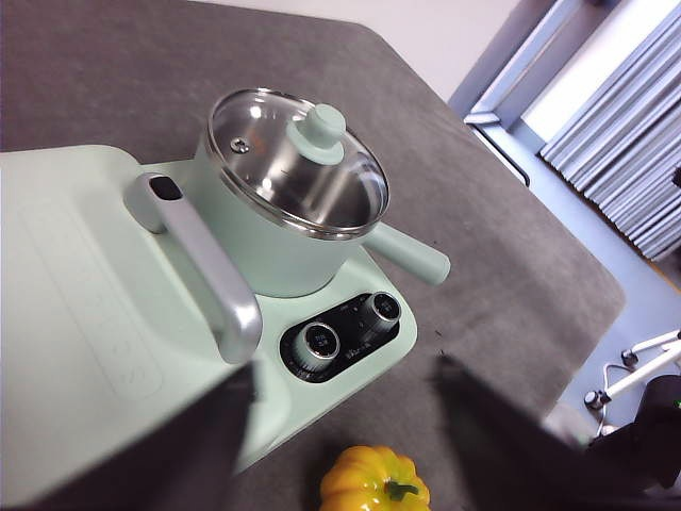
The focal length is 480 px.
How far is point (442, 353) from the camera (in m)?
0.533
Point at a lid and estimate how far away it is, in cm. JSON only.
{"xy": [287, 153], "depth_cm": 36.1}
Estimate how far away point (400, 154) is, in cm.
77.2
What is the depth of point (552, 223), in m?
0.893
